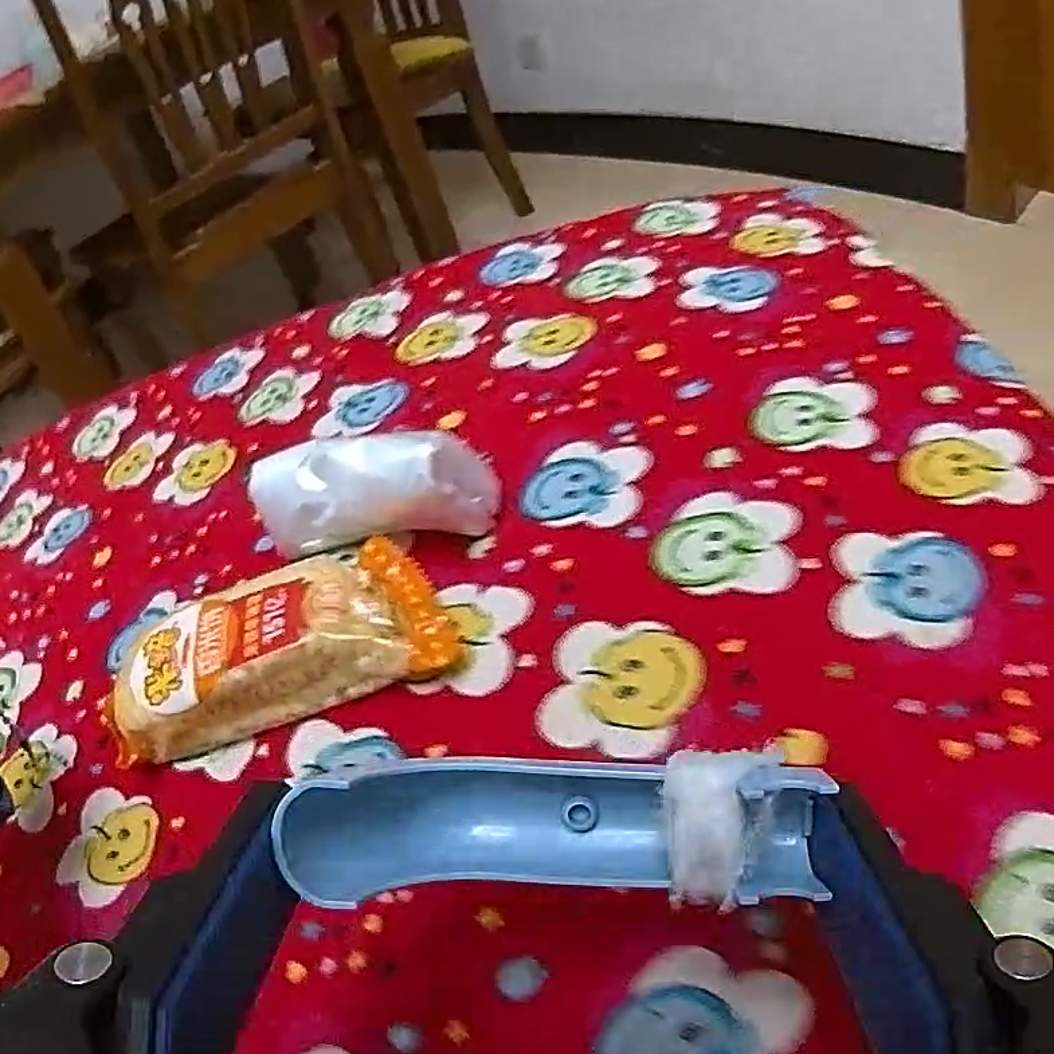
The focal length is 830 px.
**Question:** Someone sharing the camera's viewpoint is told to glance toward the orange snack wrapper. With 12 o'clock straight ahead, should they glance nearer 3 o'clock or 9 o'clock?
**Answer:** 9 o'clock

**Question:** Which thirds line could the orange snack wrapper reach without crossing the centre of the frame: right or left?
**Answer:** left

